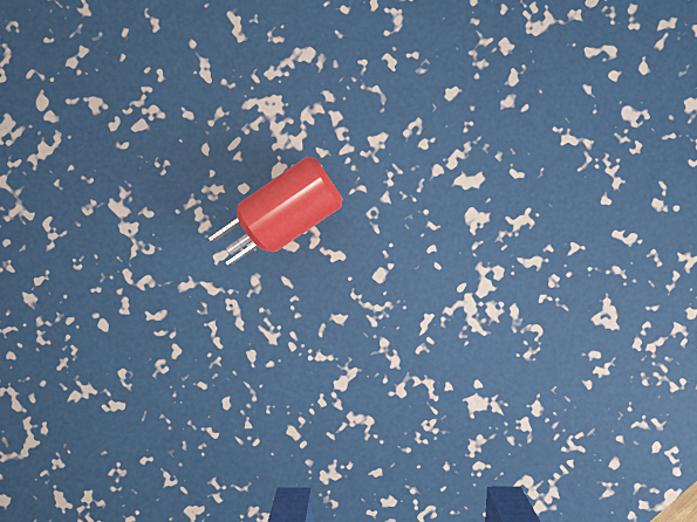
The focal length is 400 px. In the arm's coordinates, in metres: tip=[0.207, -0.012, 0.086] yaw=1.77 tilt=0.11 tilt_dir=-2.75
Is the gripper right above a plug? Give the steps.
Plug: pixel (282, 210)
Spot straight below the gripper: (383, 377)
Error right in the image ≈ -0.043 m
Error up in the image ≈ 0.080 m
Image right, in the arm's axes = (cos(yaw), sin(yaw)) = (cos(1.77), sin(1.77)) = (-0.198, 0.980)
Image up, in the arm's axes = (-sin(yaw), cos(yaw)) = (-0.980, -0.198)
Move = error right × image right + error up × image up = -0.043 × (-0.198, 0.980) + 0.080 × (-0.980, -0.198) = (-0.070, -0.058) m
New position = tip + move = (0.207, -0.012) + (-0.070, -0.058) = (0.137, -0.070) m
Distance to move = √((-0.070)² + (-0.058)²) = 0.091 m
Lined up (within 0.02 m)? 0.091 ≥ 0.02, so no
